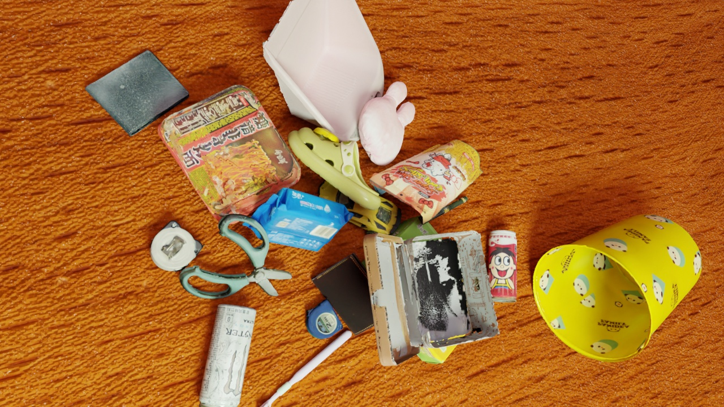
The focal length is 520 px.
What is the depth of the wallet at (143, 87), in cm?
81.1
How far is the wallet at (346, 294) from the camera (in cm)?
84.7
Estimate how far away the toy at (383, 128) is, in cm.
94.9
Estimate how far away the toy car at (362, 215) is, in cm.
90.8
